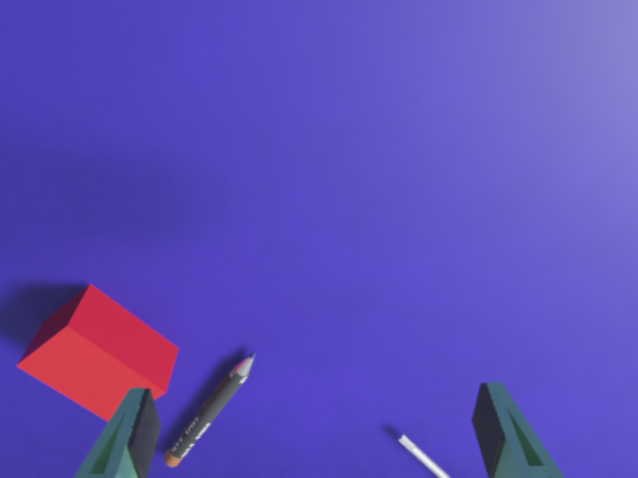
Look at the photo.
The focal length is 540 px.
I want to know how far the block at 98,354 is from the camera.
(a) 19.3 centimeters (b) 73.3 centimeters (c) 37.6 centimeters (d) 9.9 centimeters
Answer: a
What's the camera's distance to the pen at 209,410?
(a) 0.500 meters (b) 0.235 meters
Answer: b
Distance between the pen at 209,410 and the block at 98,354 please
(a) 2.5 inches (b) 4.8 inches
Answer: a
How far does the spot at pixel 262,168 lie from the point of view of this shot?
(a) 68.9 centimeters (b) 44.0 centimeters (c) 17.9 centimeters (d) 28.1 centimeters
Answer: c
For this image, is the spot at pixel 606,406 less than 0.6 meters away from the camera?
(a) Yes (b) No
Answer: a
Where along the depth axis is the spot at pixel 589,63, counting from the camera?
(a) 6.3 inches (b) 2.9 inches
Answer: a
